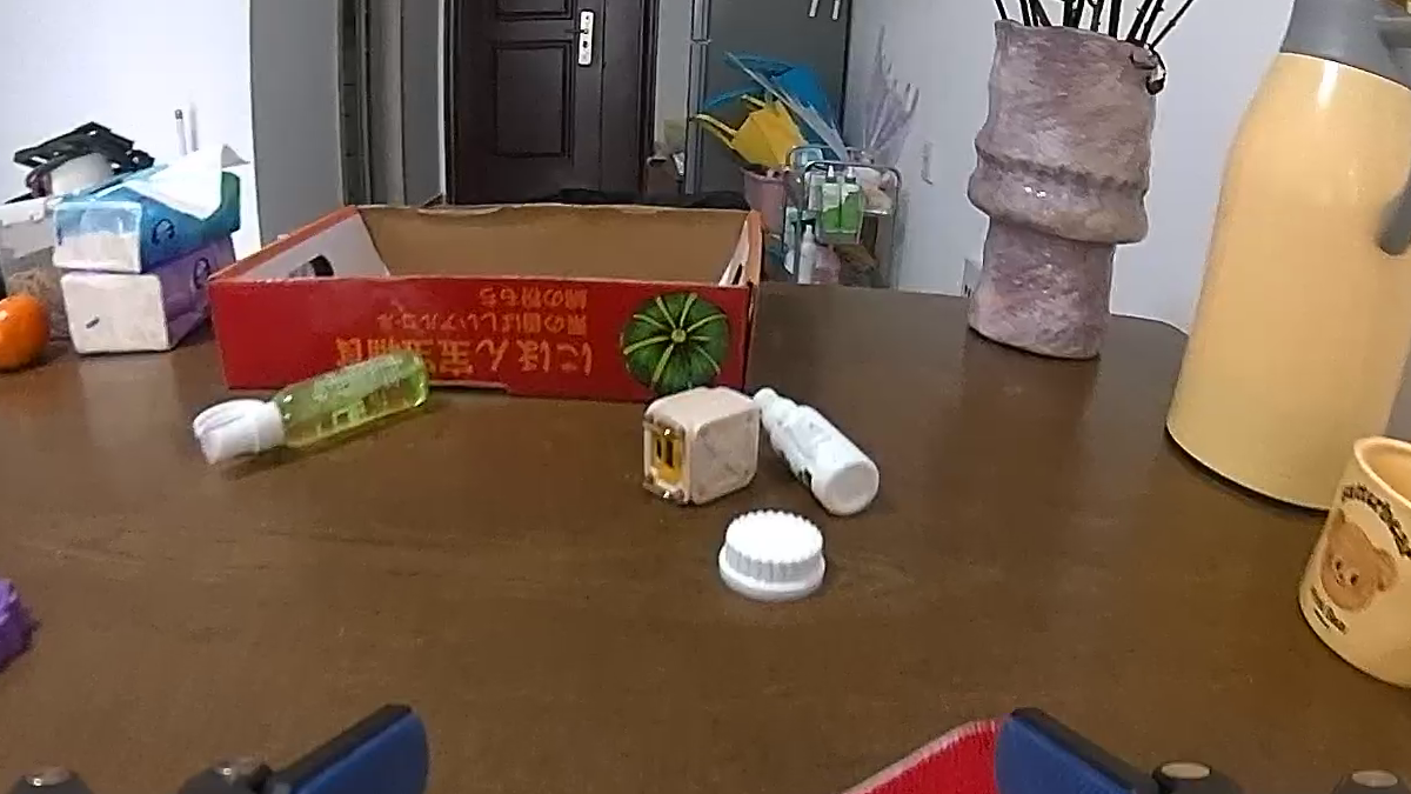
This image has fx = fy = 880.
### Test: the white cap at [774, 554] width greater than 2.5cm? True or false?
true

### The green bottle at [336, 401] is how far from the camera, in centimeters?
~42.7cm

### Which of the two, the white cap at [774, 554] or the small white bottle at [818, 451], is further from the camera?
the small white bottle

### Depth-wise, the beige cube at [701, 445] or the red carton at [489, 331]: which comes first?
the beige cube

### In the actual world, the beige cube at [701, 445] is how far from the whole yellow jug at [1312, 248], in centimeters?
~34.3cm

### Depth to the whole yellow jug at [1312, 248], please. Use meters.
~0.374m

